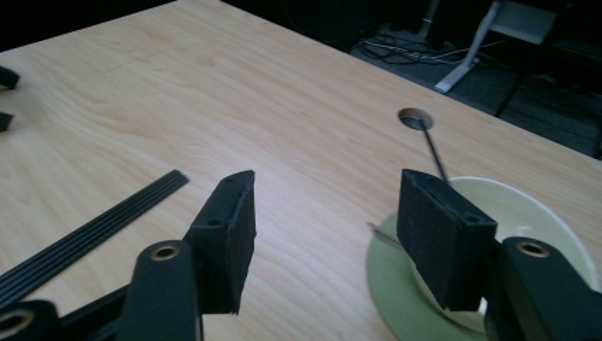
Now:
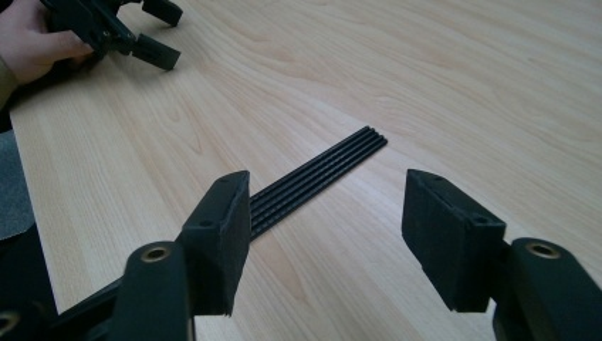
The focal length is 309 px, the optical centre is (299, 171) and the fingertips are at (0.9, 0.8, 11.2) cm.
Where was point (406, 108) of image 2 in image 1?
[208, 153]
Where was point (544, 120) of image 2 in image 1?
[299, 155]
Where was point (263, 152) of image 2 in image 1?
[87, 197]
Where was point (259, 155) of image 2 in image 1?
[83, 199]
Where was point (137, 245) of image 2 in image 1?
out of view
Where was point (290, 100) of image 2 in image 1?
[117, 152]
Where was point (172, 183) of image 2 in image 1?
out of view
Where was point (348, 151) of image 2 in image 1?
[157, 189]
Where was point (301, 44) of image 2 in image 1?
[135, 105]
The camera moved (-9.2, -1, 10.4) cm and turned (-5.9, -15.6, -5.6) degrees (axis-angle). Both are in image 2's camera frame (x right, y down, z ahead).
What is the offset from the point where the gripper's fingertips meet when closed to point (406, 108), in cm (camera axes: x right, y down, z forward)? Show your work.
Match in image 1: (208, 153)
Lens distortion: small
Corrected for the turn = (208, 153) rotated by (5.9, 15.6, 5.6) degrees = (298, 117)
Parallax in x = 298 − 406 = -108 px
Pixels from centre = 298 − 299 = -1 px
Depth = (focal length × move right − pixels from centre × move ahead) ÷ parallax = (309 × (-9.2) − (-1) × 10.4) ÷ (-108) = (-2842.8 − (-10.4)) ÷ (-108) = -2832.4 ÷ (-108) = 26.2 cm
Right of the camera = (x − centre x) × depth ÷ focal length = (406 − 299) × 26.2 ÷ 309 = 9.1 cm
Down from the camera = (y − centre y) × depth ÷ focal length = (108 − 171) × 26.2 ÷ 309 = -5.3 cm
From the fingertips = (right, down, depth) − fingertips = (9.1, -5.3, 26.2) − (0.9, 0.8, 11.2) = (8.2, -6.1, 15.0) cm
Between the fingers? no
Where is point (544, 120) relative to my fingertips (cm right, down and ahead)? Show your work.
Match in image 1: (299, 155)
Lens distortion: small
Corrected for the turn = (299, 155) rotated by (5.9, 15.6, 5.6) degrees = (389, 126)
Parallax in x = 389 − 544 = -155 px
Pixels from centre = 389 − 299 = 90 px
Depth = (focal length × move right − pixels from centre × move ahead) ÷ parallax = (309 × (-9.2) − 90 × 10.4) ÷ (-155) = (-2842.8 − 936) ÷ (-155) = -3778.8 ÷ (-155) = 24.4 cm
Right of the camera ≈ 19.5 cm
Down from the camera ≈ -4.1 cm
From the fingertips = (right, down, depth) − fingertips = (19.5, -4.1, 24.4) − (0.9, 0.8, 11.2) = (18.6, -4.9, 13.2) cm
Between the fingers? no
